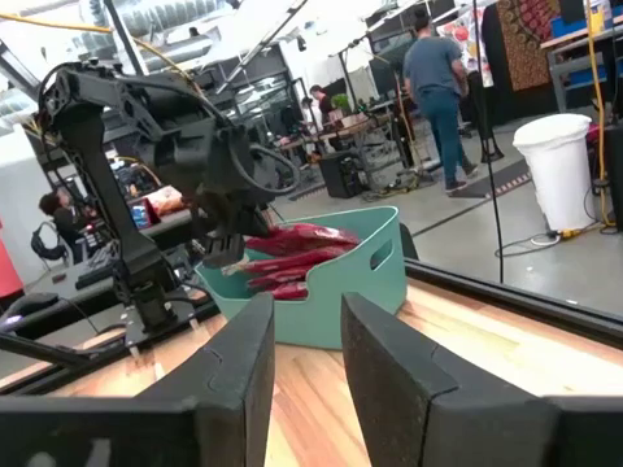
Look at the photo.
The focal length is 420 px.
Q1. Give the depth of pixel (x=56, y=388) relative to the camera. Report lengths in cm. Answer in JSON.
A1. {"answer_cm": 63.1}

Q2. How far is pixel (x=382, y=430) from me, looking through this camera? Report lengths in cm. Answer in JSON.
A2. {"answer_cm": 8.0}

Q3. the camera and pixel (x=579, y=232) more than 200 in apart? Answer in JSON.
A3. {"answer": false}

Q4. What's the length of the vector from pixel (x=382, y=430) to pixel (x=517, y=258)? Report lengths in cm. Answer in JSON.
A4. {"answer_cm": 249.4}

